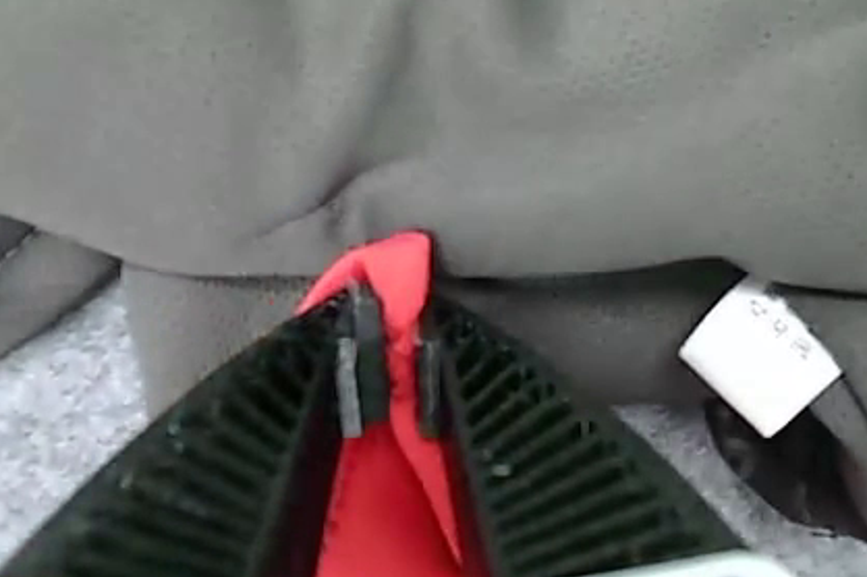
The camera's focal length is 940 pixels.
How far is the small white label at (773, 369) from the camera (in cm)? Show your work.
Actual span: about 1.8 cm
Edges: (712, 308), (807, 403)
Span in pixels = sqrt((807 - 712)^2 + (403 - 308)^2) = 134 px
Depth = focal length * actual span / span in pixels = 940 * 1.8 / 134 = 12.6 cm
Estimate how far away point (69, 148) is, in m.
0.134
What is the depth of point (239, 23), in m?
0.132
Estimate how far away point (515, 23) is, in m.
0.130
